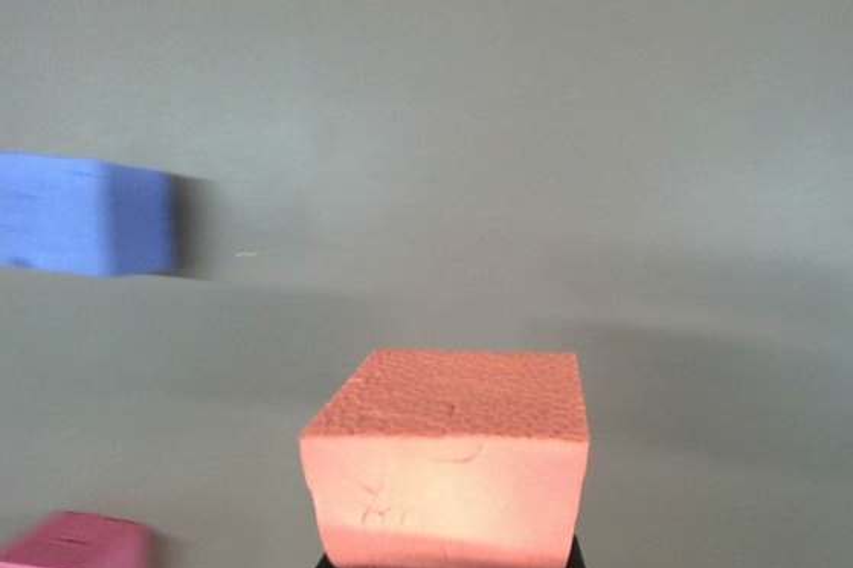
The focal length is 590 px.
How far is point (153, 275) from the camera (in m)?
0.363
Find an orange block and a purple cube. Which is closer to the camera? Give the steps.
Orange block: at (446, 457), depth ~ 12.2 cm
Purple cube: at (77, 216), depth ~ 29.8 cm
Comparison: 12.2 < 29.8
Closer to the camera: orange block
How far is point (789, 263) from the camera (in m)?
0.345
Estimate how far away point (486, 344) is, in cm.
36.4
